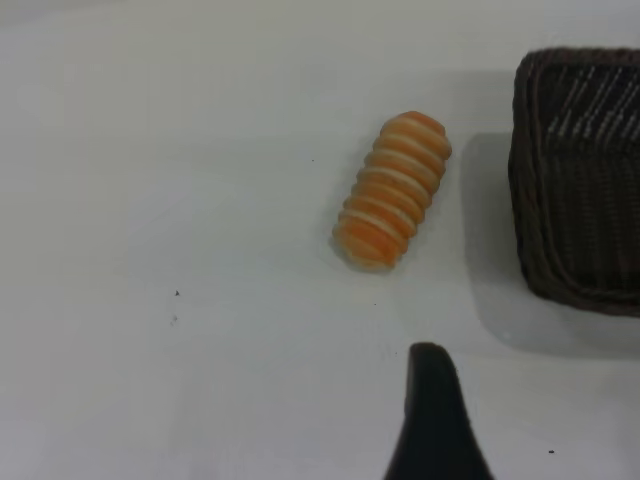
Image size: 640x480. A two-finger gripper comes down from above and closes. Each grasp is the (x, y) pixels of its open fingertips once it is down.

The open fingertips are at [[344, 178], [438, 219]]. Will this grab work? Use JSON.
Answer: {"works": true}

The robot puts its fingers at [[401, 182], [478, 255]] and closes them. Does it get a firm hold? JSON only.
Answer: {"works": false, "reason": "finger_hits_object"}

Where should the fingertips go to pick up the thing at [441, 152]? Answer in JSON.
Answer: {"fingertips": [[346, 173], [441, 212]]}

